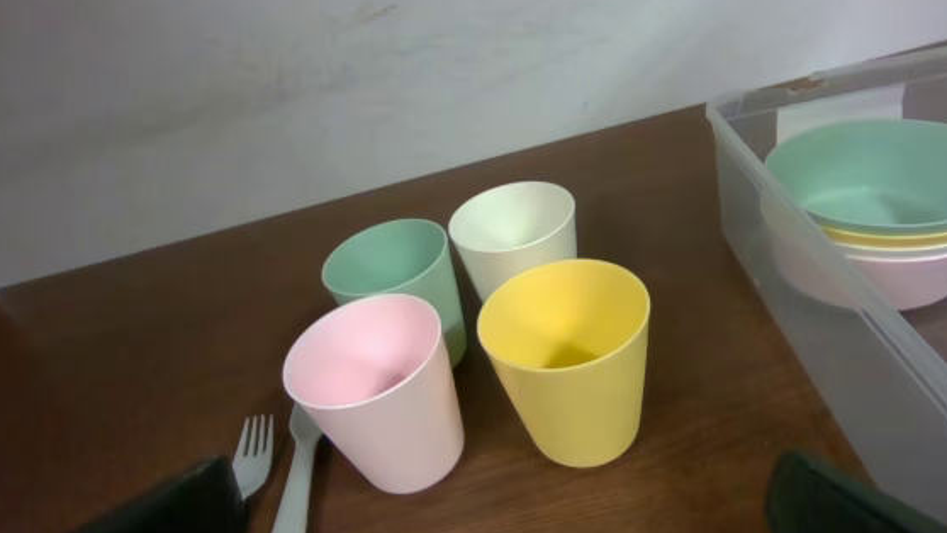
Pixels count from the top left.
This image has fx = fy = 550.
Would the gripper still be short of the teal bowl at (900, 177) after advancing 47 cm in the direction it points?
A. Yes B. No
B
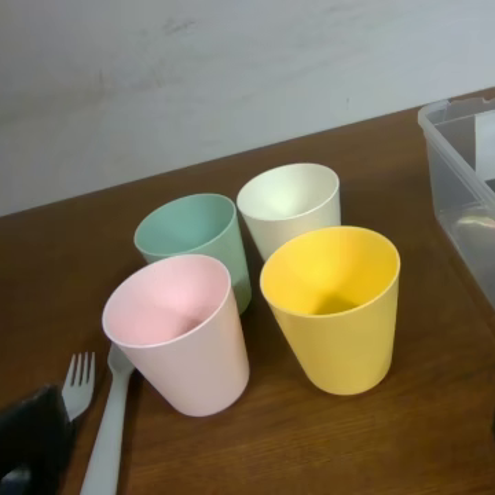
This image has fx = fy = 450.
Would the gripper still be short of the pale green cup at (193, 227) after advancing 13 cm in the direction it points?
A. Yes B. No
A
